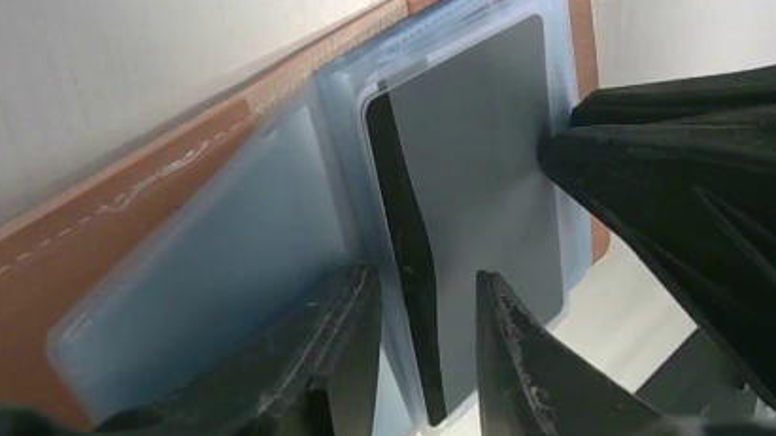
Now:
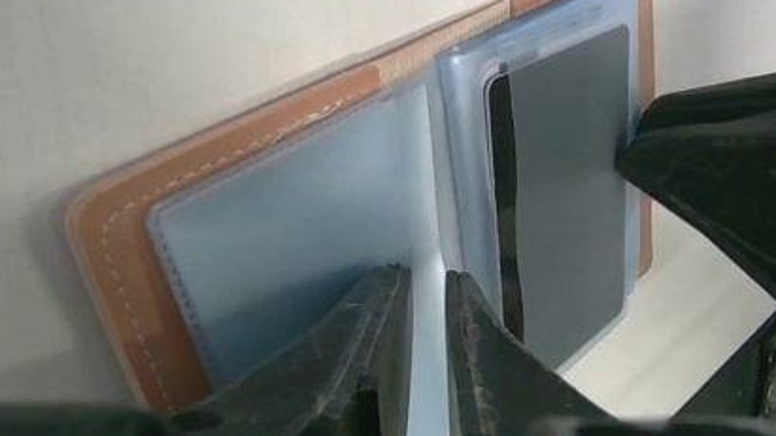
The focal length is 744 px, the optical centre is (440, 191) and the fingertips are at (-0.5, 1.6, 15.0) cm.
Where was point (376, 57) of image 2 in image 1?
[246, 83]
